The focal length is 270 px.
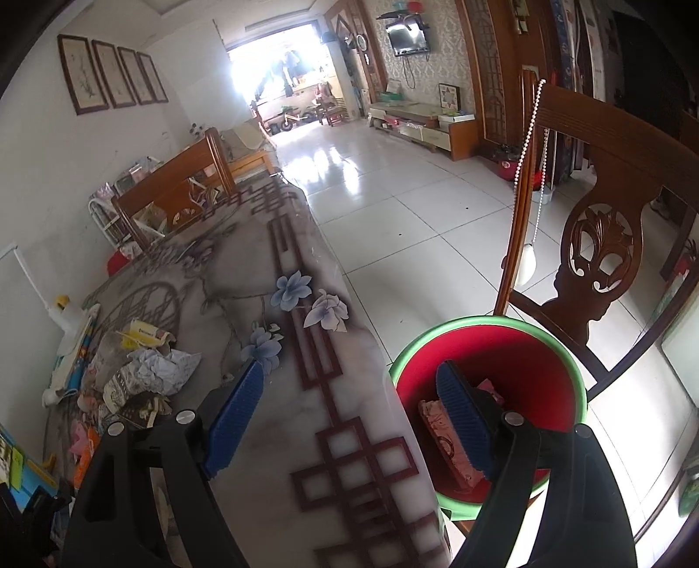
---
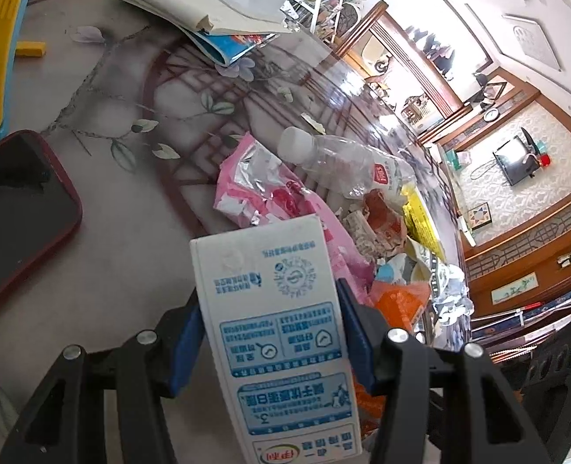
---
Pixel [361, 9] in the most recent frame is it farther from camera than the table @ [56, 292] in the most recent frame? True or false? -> true
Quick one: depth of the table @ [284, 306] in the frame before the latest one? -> 0.319 m
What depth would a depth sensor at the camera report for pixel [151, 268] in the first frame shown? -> 0.545 m
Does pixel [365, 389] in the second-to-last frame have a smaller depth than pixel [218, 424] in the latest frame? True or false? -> false
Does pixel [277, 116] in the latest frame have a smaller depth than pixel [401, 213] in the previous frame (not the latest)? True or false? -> true
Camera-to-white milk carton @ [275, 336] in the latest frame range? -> 0.094 m
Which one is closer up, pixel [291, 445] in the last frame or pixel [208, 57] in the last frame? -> pixel [291, 445] in the last frame
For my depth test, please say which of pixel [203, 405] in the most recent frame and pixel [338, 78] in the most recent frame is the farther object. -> pixel [338, 78] in the most recent frame
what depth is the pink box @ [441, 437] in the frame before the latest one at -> 0.348 m
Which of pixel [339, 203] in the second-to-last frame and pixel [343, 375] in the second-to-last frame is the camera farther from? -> pixel [339, 203] in the second-to-last frame
